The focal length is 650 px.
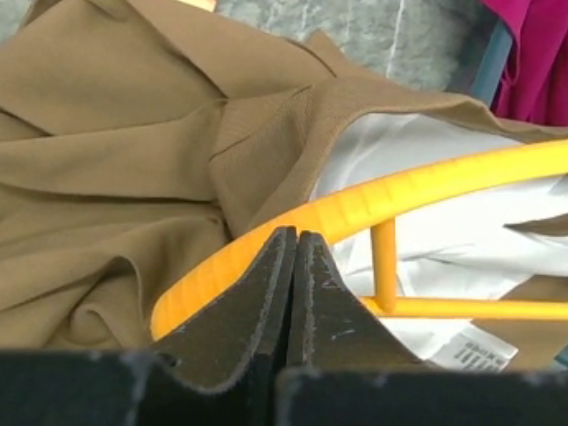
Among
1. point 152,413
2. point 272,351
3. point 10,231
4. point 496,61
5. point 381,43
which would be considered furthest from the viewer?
point 381,43

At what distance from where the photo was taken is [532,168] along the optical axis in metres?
0.15

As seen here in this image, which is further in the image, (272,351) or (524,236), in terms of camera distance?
(524,236)

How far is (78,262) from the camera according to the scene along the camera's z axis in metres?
0.28

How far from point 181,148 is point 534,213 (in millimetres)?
178

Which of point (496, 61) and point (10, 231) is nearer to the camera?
point (10, 231)

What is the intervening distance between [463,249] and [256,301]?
240 millimetres

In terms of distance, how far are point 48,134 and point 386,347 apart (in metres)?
0.27

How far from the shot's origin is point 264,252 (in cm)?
12.8

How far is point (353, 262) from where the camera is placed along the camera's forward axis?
287 mm

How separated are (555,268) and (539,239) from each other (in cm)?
2.2

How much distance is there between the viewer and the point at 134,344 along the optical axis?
0.29m

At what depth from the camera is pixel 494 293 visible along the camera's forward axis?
0.34 m

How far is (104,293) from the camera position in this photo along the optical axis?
29.0cm

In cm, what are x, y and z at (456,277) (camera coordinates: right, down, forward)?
(9.1, 3.3, 33.6)

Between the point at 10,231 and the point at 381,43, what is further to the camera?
the point at 381,43

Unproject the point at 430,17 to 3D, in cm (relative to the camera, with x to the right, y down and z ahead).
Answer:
(11.5, -15.4, 49.0)

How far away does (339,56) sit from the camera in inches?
13.63

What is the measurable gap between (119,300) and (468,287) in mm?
174

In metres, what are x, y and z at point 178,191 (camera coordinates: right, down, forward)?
(-0.049, -0.010, 0.309)

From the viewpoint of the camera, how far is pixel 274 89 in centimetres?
32.1

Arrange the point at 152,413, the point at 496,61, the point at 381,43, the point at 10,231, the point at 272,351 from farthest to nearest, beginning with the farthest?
the point at 381,43 > the point at 496,61 > the point at 10,231 > the point at 272,351 > the point at 152,413

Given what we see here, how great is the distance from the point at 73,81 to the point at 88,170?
4.6 cm
